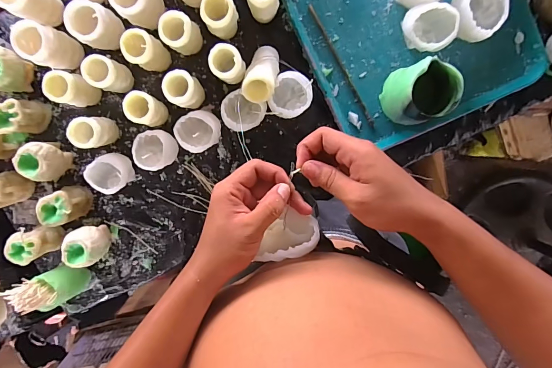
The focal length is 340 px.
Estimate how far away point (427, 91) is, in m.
0.493
